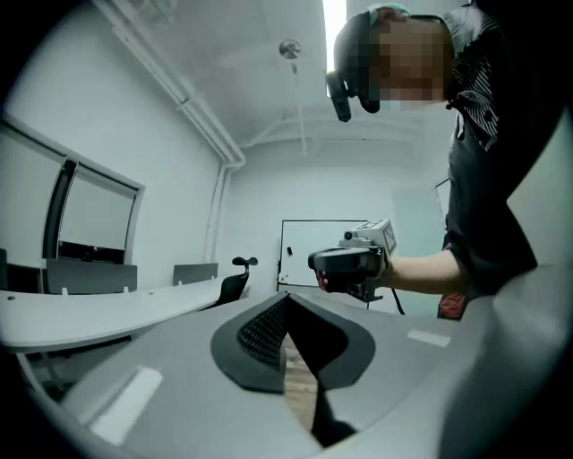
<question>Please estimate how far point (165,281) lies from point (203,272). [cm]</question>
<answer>Estimated: 56.2 cm.</answer>
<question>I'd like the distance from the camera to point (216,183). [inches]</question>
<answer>Roughly 84.3 in from the viewpoint.</answer>
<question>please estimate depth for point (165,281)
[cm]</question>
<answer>Somewhere near 117.5 cm.</answer>
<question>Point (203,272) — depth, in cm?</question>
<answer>The depth is 169.6 cm.</answer>
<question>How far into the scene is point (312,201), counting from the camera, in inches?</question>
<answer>Somewhere near 85.7 in.</answer>
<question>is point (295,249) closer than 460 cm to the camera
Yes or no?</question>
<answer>Yes.</answer>
